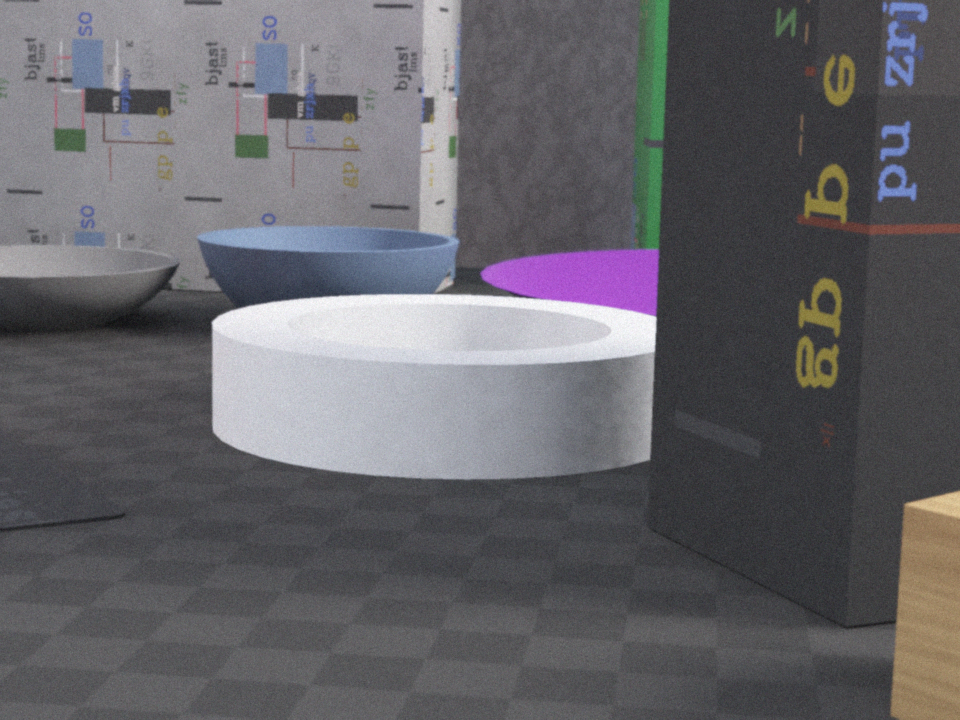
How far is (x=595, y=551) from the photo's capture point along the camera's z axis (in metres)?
0.315

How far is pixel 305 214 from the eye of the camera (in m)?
0.637

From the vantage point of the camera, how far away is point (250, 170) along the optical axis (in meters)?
0.639

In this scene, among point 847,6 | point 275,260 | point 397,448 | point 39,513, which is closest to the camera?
point 847,6

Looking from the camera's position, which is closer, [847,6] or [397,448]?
[847,6]

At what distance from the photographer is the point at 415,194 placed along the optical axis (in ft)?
2.059

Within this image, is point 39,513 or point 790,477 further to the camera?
point 39,513

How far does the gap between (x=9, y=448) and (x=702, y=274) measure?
0.529 ft

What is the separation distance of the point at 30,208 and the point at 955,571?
1.622 ft

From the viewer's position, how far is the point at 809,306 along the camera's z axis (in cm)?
27.8

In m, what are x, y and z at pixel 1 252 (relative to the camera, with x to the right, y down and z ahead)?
(-0.161, -0.036, 0.599)

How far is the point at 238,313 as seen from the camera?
0.428 metres

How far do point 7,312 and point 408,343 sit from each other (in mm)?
143

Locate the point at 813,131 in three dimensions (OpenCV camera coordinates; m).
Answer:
(0.052, -0.035, 0.275)

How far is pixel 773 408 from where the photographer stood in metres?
0.289

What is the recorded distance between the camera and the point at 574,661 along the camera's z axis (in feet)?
0.841

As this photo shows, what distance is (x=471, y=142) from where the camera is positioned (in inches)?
179.02

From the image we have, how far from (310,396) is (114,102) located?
0.307m

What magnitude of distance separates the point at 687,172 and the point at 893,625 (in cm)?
8.6

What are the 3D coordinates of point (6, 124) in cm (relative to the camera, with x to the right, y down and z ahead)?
(-17.4, -8.7, 65.6)

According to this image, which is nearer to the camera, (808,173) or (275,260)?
(808,173)

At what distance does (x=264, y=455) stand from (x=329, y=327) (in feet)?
0.215

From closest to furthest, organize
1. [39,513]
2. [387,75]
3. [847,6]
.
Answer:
1. [847,6]
2. [39,513]
3. [387,75]
